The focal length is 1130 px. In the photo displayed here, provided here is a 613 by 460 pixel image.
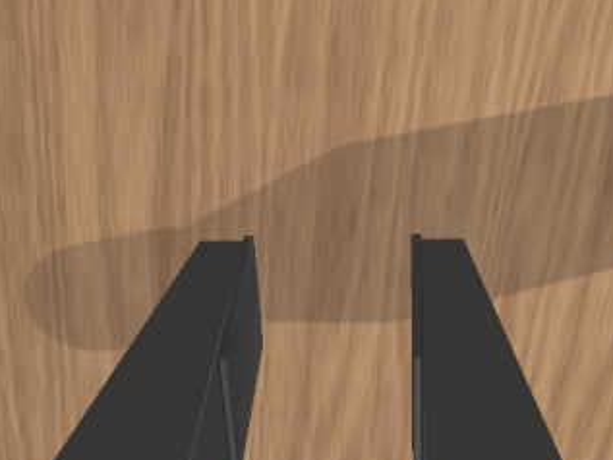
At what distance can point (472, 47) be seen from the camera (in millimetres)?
305

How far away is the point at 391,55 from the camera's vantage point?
30.7 centimetres

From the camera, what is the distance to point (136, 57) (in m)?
0.310

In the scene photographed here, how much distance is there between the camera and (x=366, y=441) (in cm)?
39.1

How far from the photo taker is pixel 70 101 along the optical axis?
318 millimetres

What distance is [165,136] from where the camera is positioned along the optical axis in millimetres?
324

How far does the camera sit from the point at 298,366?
372 millimetres
